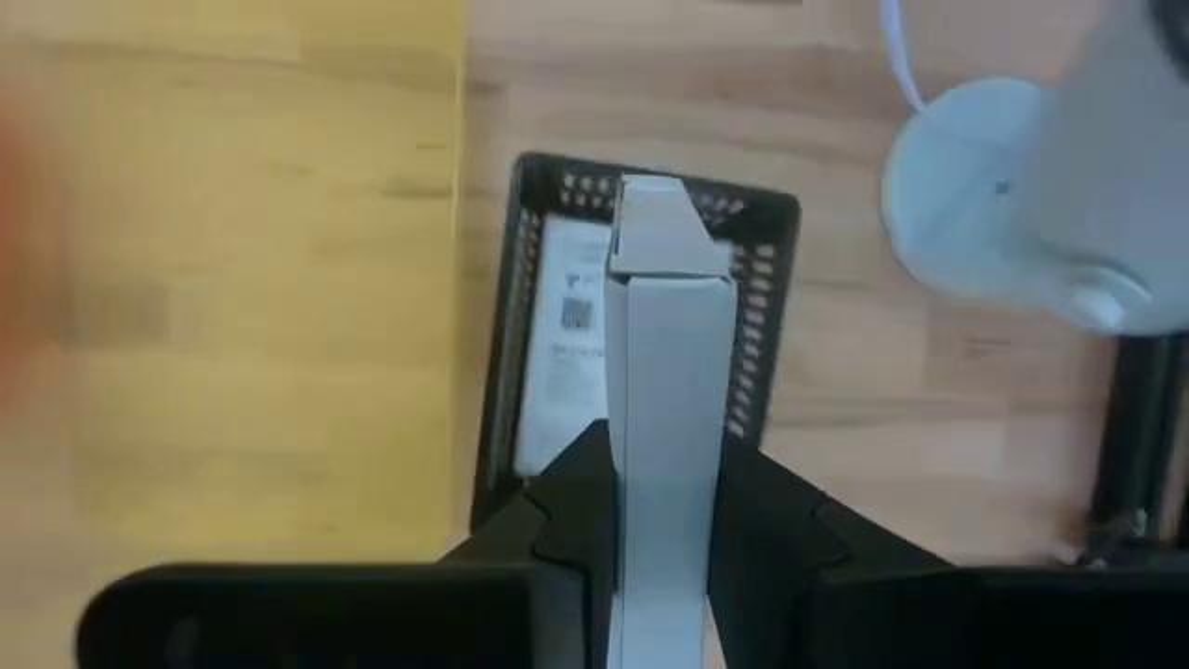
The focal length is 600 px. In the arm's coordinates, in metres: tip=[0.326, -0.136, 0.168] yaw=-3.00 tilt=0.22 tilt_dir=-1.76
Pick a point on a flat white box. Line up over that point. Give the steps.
Flat white box: at (660, 354)
Where the gripper would land: (656, 440)
Gap right in the picture ≈ -0.004 m
Gap up in the picture ≈ 0.022 m
Picture right, in the arm's axes = (cos(yaw), sin(yaw)) = (cos(-3.00), sin(-3.00)) = (-0.990, -0.141)
Picture up, in the arm's axes = (-sin(yaw), cos(yaw)) = (0.141, -0.990)
Move = gap right × picture right + gap up × picture up = -0.004 × (-0.990, -0.141) + 0.022 × (0.141, -0.990) = (0.007, -0.021) m
New position = tip + move = (0.326, -0.136) + (0.007, -0.021) = (0.333, -0.157) m
Distance to move = √(0.007² + (-0.021)²) = 0.022 m
Lined up already (within 0.02 m)? 0.022 ≥ 0.02, so no
